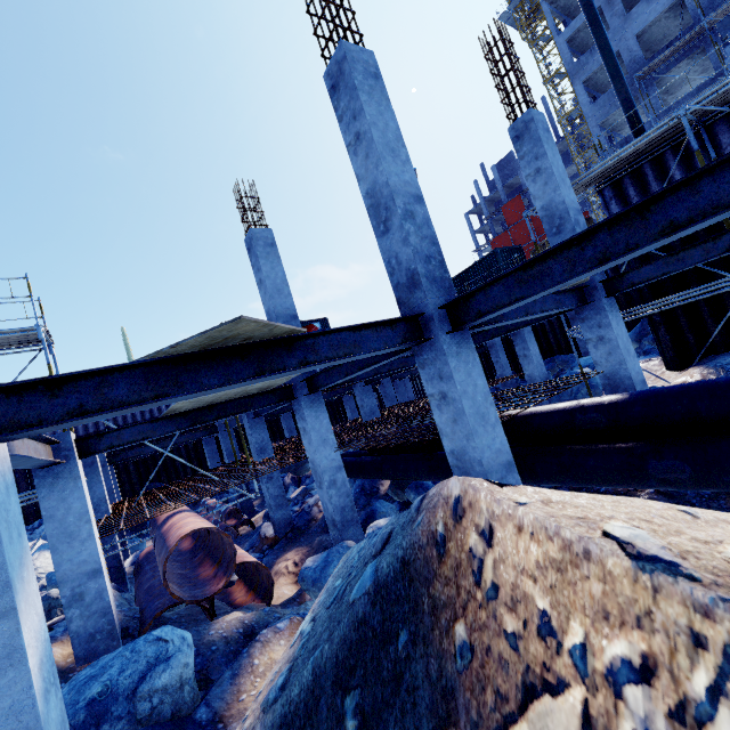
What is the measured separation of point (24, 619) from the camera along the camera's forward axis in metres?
2.37

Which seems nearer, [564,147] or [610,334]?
[610,334]

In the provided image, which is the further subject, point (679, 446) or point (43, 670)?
point (679, 446)

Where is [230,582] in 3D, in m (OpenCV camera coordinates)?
(-3.59, 5.82, 9.77)

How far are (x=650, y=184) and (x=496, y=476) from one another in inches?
411

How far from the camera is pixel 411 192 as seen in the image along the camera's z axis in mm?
5277

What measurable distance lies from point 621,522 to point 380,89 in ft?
21.1

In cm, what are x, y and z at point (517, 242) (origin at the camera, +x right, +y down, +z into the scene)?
(2545, -2049, 6100)

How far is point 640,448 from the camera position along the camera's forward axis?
5168 millimetres

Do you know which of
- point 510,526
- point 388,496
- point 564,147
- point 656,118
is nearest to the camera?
point 510,526

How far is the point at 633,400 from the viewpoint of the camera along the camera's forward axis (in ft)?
17.6

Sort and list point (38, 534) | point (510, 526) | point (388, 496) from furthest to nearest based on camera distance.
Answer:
point (38, 534) > point (388, 496) > point (510, 526)

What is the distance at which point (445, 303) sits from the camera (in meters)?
4.85

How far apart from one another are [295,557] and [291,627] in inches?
239

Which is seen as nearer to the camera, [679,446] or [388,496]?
[679,446]

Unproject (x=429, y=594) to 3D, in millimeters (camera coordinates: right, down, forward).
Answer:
(187, 666, 1058)

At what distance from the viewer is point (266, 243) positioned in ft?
31.2

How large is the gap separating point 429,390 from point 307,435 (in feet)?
15.4

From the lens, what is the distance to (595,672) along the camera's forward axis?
2.44 ft

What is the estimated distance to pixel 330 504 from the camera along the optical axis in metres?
8.80

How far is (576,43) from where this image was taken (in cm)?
3266

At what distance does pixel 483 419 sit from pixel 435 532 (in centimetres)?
407

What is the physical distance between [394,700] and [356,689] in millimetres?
135
